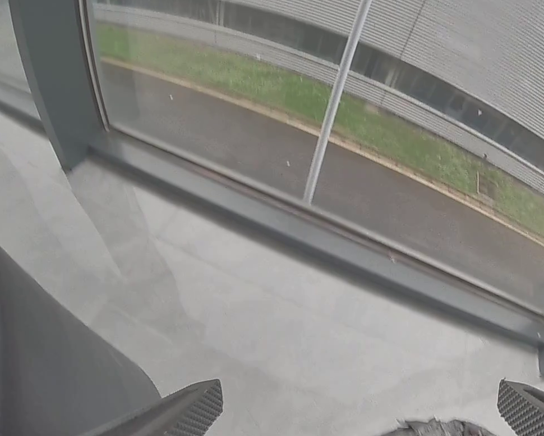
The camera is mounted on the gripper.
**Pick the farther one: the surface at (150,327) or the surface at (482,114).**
The surface at (150,327), I'd say.

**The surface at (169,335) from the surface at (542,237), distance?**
Roughly 0.803 m in a straight line.

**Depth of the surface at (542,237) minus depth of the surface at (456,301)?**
That's about -0.153 m.

